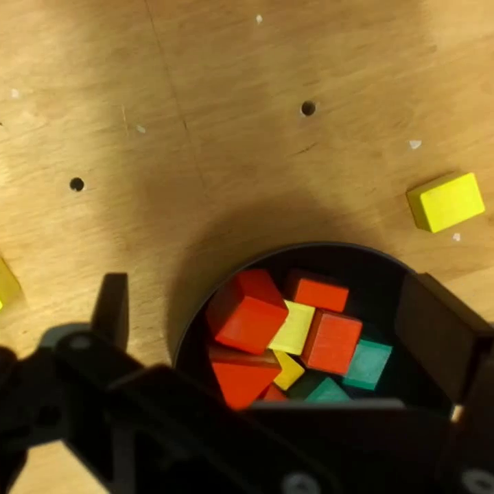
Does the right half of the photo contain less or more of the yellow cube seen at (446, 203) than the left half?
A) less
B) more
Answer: B) more
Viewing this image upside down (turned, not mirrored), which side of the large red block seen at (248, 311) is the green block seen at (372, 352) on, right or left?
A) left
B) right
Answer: A) left
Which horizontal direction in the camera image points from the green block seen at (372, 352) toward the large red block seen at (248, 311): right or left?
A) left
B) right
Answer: A) left
